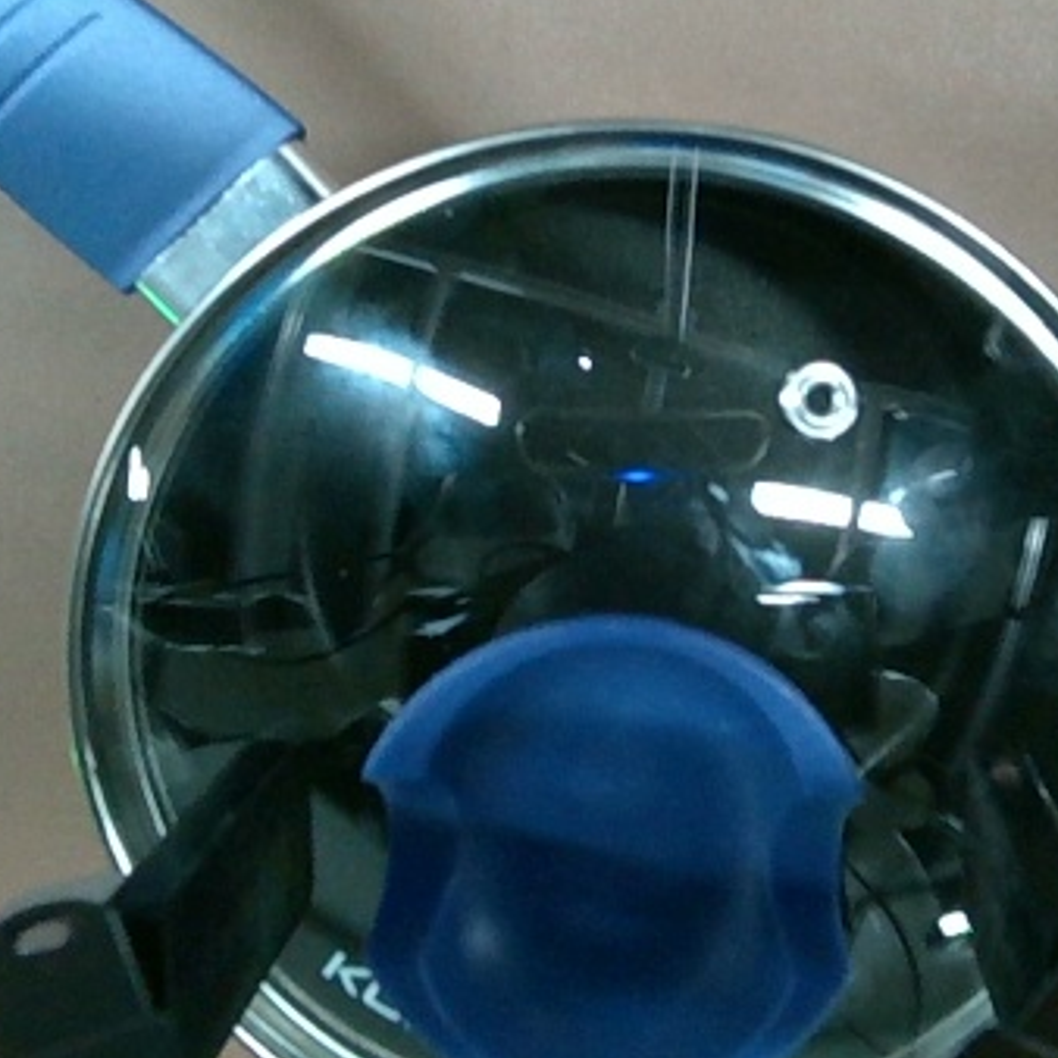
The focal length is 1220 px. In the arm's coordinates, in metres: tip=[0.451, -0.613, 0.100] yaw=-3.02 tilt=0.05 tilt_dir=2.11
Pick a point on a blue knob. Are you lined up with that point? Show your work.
Blue knob: at (611, 878)
Going straight down, the gripper lands at: (637, 828)
Gap right in the image ≈ -0.001 m
Gap up in the image ≈ 0.009 m (measured in the arm's xy plane; from this camera angle, the point appears below the landing spot)
Image right, in the arm's axes = (cos(yaw), sin(yaw)) = (cos(-3.02), sin(-3.02)) = (-0.993, -0.121)
Image up, in the arm's axes = (-sin(yaw), cos(yaw)) = (0.121, -0.993)
Move = gap right × image right + gap up × image up = -0.001 × (-0.993, -0.121) + 0.009 × (0.121, -0.993) = (0.002, -0.009) m
Goal = tip + move = (0.451, -0.613) + (0.002, -0.009) = (0.453, -0.622) m
Distance to move = √(0.002² + (-0.009)²) = 0.009 m
Lined up (within 0.02 m)? 0.009 < 0.02, so yes
